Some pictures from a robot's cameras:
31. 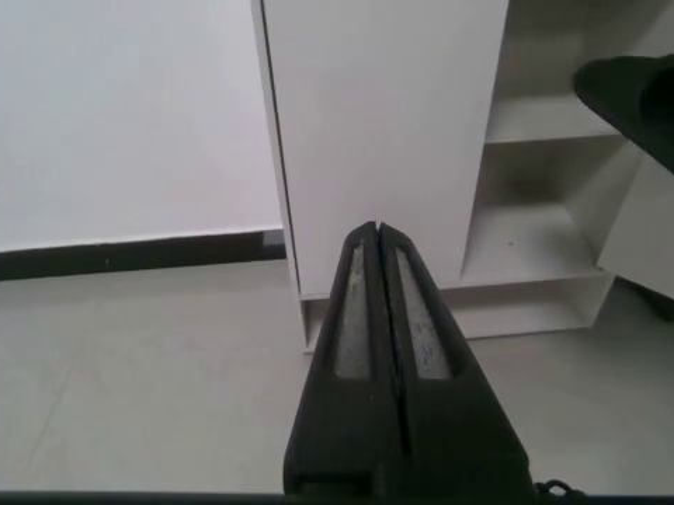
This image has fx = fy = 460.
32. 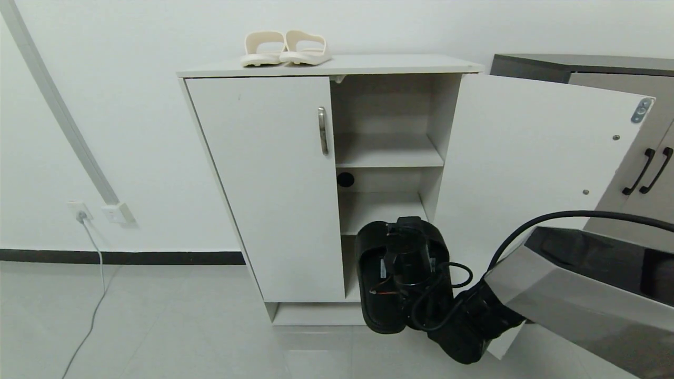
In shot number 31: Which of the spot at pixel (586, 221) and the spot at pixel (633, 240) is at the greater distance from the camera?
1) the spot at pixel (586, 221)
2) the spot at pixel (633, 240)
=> 1) the spot at pixel (586, 221)
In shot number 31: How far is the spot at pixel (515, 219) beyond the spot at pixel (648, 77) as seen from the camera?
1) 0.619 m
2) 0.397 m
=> 2) 0.397 m
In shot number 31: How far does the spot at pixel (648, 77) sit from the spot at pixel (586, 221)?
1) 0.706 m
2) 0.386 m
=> 2) 0.386 m
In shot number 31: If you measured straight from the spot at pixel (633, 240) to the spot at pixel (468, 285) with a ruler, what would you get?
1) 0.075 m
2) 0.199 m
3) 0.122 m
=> 2) 0.199 m
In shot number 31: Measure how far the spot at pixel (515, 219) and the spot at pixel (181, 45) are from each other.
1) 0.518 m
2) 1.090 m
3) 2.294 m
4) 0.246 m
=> 1) 0.518 m
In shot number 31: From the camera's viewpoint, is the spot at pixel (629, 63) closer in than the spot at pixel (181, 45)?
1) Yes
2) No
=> 1) Yes
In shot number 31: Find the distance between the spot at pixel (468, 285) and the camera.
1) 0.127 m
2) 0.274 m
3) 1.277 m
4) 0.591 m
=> 4) 0.591 m
